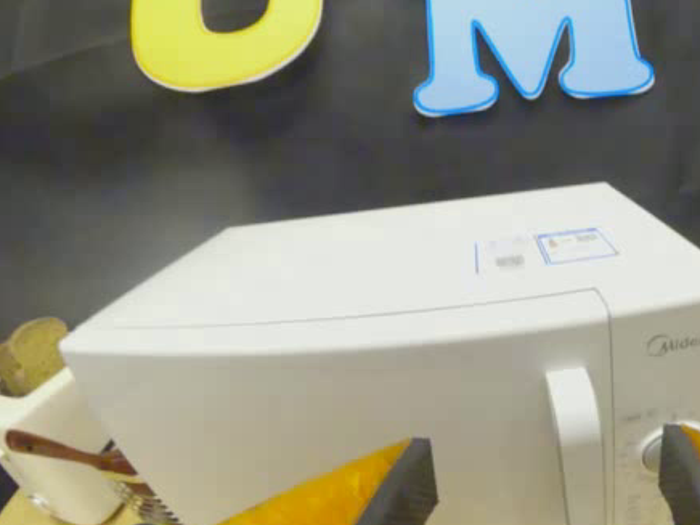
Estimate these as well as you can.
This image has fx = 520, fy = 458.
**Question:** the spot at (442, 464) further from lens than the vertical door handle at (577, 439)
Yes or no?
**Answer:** Yes.

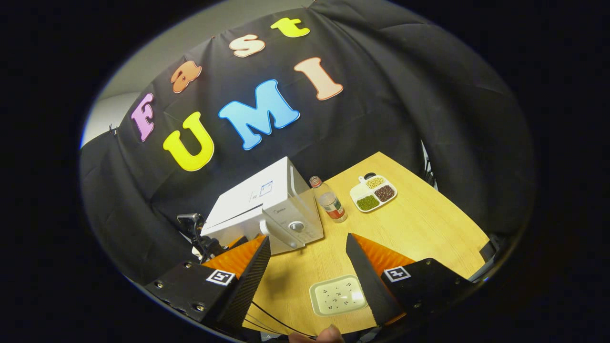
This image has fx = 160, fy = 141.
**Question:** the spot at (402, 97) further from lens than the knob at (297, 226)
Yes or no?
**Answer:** Yes.

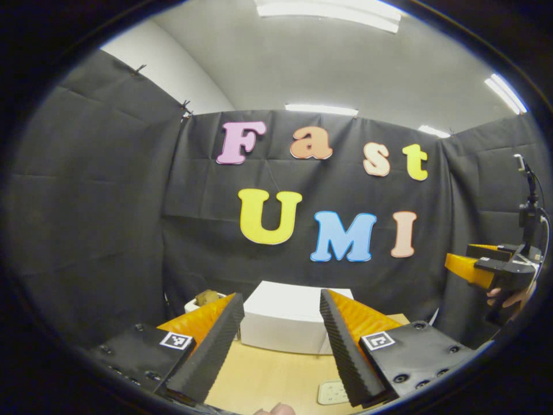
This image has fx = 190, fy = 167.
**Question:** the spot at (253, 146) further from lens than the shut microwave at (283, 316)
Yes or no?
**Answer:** Yes.

